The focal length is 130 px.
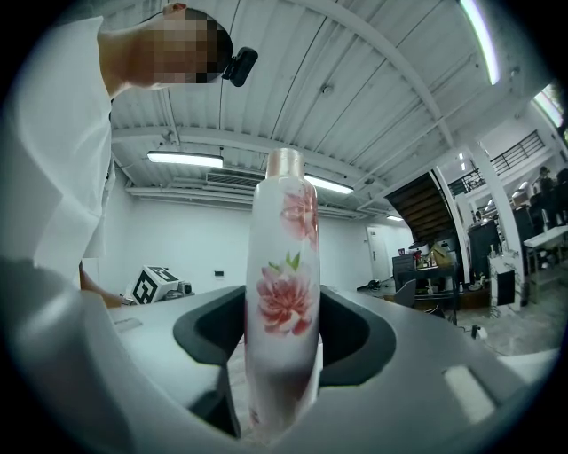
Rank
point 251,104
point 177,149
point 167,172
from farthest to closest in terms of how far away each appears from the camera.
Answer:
point 167,172 > point 177,149 > point 251,104

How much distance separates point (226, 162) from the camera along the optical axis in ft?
6.97

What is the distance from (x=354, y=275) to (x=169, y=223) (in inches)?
194.10

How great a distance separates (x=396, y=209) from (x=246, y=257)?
13.638 ft

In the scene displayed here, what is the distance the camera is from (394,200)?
3.08m

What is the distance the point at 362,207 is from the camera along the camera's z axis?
11.368ft

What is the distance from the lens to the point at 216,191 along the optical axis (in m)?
2.46

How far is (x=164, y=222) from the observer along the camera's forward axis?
2329 mm

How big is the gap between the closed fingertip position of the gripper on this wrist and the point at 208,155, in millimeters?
2059

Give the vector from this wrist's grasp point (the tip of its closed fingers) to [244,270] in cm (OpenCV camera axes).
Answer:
(-83.3, 94.3, 255.4)

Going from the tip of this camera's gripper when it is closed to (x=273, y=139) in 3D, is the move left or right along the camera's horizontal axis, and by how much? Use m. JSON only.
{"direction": "left", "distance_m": 0.150}

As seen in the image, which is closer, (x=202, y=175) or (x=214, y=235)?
(x=202, y=175)

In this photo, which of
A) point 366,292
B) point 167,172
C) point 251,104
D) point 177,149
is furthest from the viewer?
point 366,292

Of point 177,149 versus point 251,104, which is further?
point 177,149

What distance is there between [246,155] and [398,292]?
296.7 cm

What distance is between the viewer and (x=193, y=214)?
8.587 ft

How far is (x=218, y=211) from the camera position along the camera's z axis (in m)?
2.85

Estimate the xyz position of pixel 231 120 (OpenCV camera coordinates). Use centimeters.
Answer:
(-68.4, -132.7, 140.1)

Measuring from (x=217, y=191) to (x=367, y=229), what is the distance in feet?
15.55

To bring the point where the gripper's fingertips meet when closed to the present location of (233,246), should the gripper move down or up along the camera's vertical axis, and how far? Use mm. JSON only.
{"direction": "down", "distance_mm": 450}

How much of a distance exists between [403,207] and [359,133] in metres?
2.74

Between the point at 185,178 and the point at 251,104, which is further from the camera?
the point at 185,178

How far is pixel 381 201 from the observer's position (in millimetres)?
3274

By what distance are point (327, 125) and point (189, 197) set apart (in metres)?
2.75

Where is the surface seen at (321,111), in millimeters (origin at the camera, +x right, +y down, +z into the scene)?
(460, -1393, 1344)

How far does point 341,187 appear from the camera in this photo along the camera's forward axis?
238.4 centimetres

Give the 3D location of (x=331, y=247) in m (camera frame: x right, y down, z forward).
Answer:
(1.299, 0.676, 3.570)
